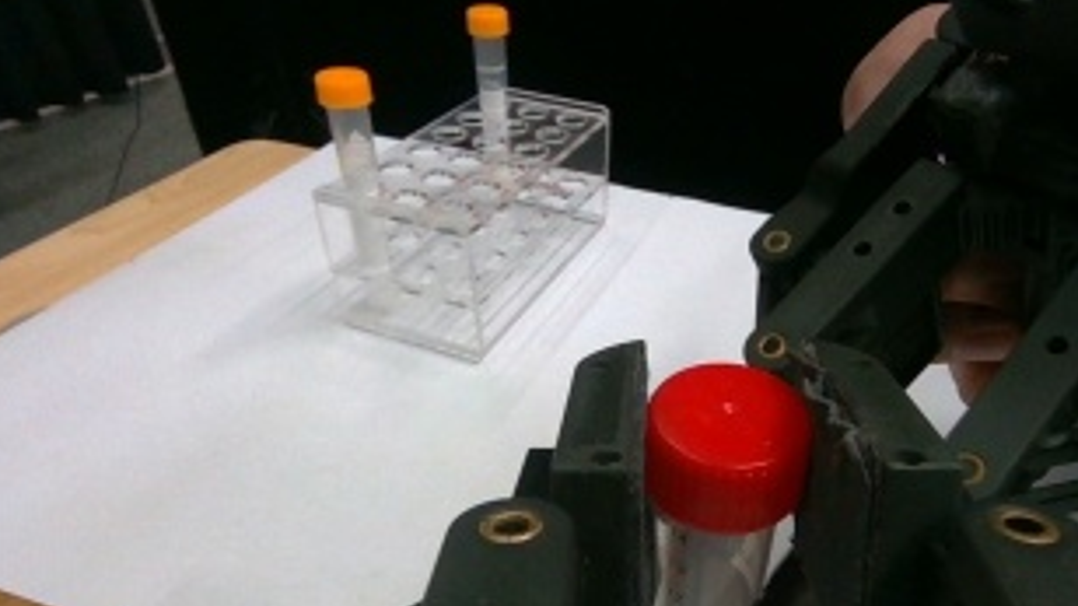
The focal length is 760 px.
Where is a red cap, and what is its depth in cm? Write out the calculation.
Pixel: (726, 415)
Edges: (729, 366), (729, 534)
Size in the image = 534 − 366 = 168 px
Actual size ≈ 2.0 cm
Depth = focal length × actual size / size in the image = 760 × 2.0 / 168 = 9.0 cm
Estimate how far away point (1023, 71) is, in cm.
12.6
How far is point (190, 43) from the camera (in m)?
1.260
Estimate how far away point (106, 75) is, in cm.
208.6
